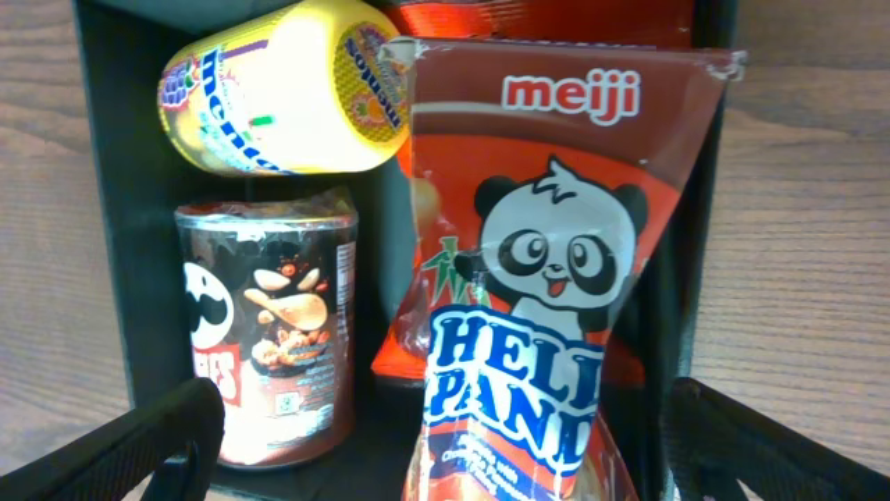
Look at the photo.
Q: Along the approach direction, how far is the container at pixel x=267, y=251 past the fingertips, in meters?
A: 0.075 m
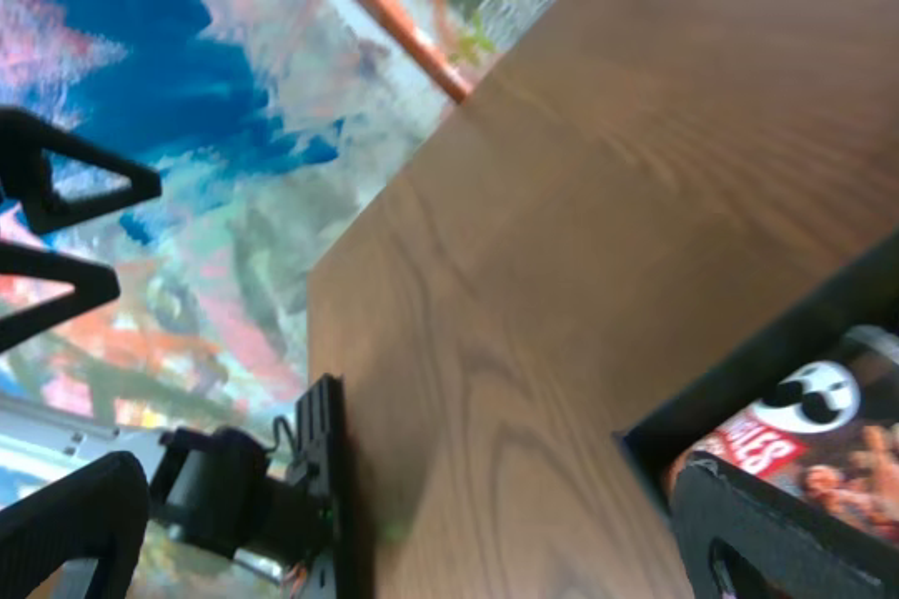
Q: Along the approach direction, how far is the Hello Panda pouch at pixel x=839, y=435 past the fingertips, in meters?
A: 0.084 m
